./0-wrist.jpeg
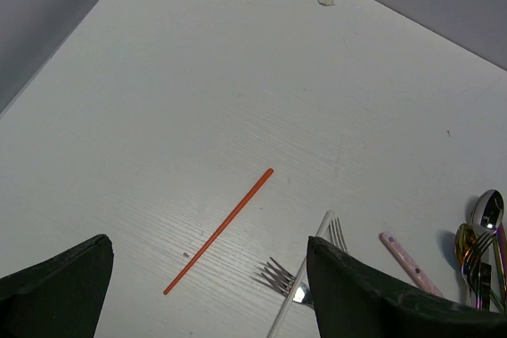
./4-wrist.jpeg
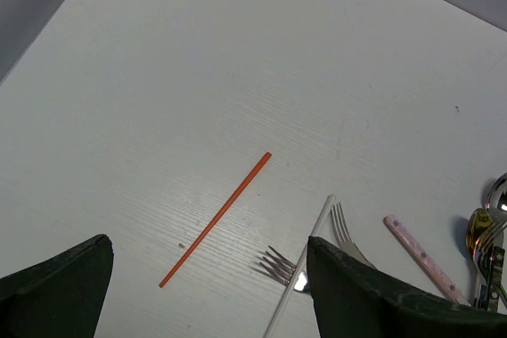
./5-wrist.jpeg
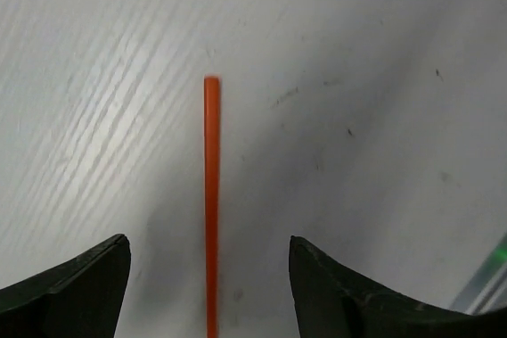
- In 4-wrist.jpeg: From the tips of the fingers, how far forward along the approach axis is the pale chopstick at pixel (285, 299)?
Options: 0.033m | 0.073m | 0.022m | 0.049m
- 0.073m
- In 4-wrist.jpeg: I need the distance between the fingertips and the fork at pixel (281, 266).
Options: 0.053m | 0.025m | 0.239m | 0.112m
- 0.239m
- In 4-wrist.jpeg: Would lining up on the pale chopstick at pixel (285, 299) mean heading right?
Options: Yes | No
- Yes
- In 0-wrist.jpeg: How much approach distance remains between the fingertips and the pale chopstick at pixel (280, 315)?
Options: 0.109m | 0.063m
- 0.063m
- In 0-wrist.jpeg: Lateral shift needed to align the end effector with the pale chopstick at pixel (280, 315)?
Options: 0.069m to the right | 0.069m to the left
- 0.069m to the right
